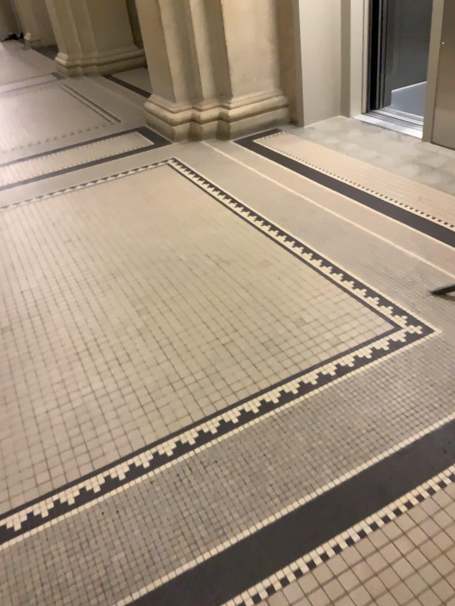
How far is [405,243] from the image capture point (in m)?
2.51

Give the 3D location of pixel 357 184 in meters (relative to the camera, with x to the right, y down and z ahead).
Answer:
(0.81, -0.69, 3.14)

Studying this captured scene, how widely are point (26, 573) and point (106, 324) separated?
3.54 ft

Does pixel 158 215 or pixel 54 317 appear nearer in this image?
pixel 54 317

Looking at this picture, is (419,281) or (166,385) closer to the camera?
(166,385)

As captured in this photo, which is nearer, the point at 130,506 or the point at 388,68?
the point at 130,506

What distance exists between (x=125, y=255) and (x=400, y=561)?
6.51 feet

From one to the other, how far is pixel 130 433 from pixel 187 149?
2881mm

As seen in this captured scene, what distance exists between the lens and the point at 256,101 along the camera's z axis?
13.6ft

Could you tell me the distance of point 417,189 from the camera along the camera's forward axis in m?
2.99

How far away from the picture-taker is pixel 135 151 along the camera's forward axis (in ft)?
13.9

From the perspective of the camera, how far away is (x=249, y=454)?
159 centimetres

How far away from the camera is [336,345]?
1951mm

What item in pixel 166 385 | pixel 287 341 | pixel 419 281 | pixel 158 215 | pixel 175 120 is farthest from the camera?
pixel 175 120

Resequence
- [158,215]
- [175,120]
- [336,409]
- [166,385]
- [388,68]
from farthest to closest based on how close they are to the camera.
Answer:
1. [388,68]
2. [175,120]
3. [158,215]
4. [166,385]
5. [336,409]

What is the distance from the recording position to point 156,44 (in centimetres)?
402

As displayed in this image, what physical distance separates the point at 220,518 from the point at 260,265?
4.44 ft

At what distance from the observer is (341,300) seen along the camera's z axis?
2184mm

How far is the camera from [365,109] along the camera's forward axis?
14.3ft

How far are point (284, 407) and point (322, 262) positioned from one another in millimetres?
932

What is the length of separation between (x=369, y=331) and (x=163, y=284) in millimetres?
1007

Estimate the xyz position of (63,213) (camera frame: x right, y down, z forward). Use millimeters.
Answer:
(-1062, -546, 3322)

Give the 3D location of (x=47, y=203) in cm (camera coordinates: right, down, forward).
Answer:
(-123, -64, 349)
